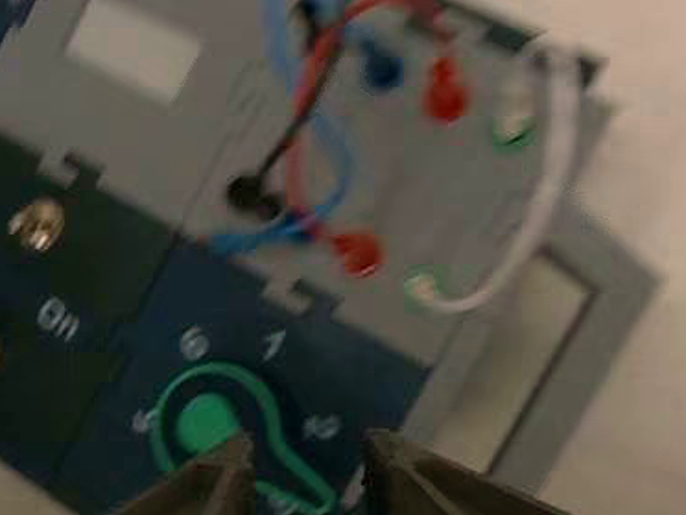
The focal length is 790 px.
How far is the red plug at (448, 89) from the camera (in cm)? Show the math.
True size ≈ 1.9 cm
Edge pixels: (442, 120), (454, 62)
Size in the image = √((454 - 442)² + (120 - 62)²) = 59 px
Depth = focal length · true size / size in the image = 790 · 1.9 / 59 = 25.4 cm
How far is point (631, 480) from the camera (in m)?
0.315
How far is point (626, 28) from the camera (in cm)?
31.6
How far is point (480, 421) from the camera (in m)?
0.268
